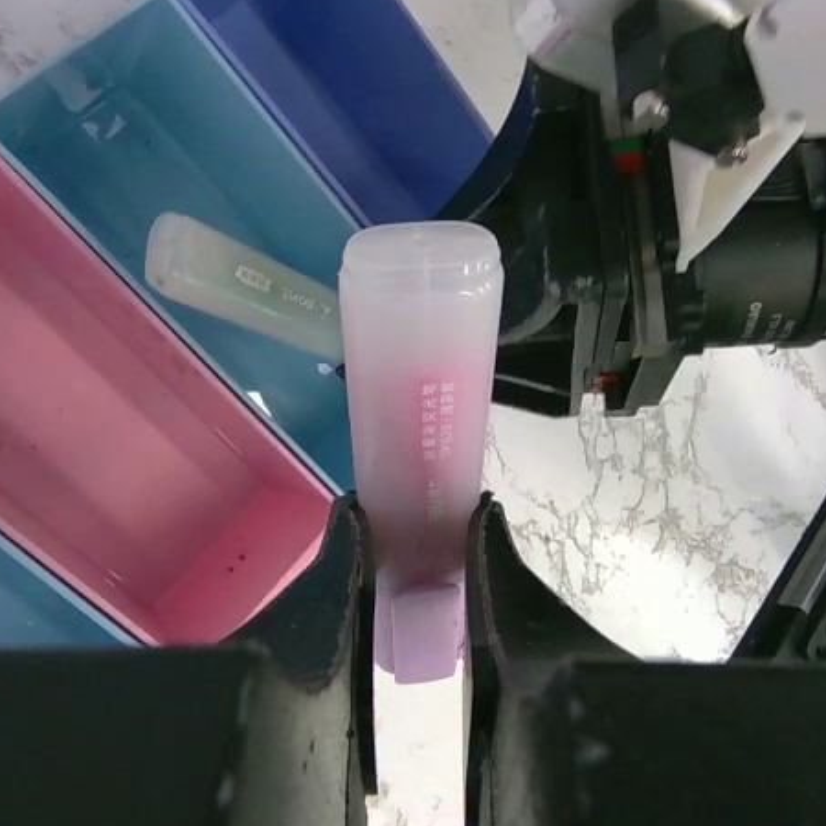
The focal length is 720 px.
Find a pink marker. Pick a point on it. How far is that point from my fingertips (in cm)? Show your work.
Where the fingertips would meet: at (426, 515), depth ≈ 14.9 cm
Pink marker: at (417, 283), depth ≈ 10.1 cm
Forward = object depth - fingertip depth = 10.1 - 14.9 = -4.8 cm
Right of the fingertips ≈ -0.1 cm
Down from the fingertips ≈ -3.8 cm
Distance = √(forward² + right² + down²) = √((-4.8)² + (-0.1)² + (-3.8)²) = 6.1 cm
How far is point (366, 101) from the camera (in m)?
0.314
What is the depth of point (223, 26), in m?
0.296
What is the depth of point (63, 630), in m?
0.270
